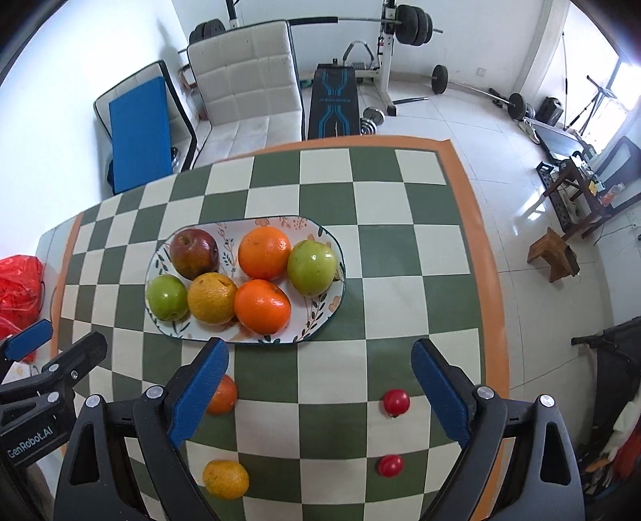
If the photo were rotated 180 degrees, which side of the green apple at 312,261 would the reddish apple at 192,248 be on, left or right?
right
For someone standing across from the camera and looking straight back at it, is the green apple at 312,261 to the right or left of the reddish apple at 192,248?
left
